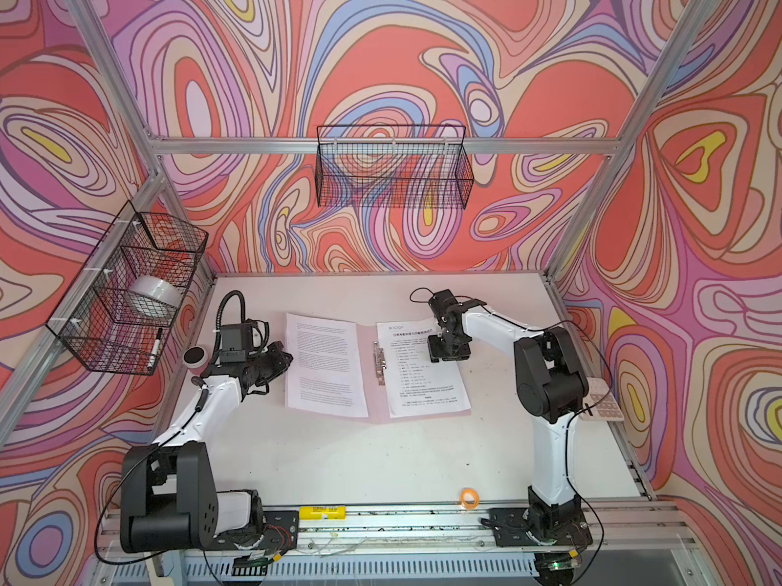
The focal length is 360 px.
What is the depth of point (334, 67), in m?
0.818
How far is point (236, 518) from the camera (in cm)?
63.4
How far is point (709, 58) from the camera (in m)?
0.709
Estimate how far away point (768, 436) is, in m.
0.593
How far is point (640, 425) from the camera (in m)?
0.872
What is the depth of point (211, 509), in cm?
45.1
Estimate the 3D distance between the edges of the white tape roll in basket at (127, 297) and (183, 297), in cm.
9.8
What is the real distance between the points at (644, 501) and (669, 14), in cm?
105.2
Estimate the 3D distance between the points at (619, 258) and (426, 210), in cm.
53.5
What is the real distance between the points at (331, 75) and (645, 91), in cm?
73.3
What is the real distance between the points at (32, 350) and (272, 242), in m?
0.696
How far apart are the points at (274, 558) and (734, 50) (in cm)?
129.7
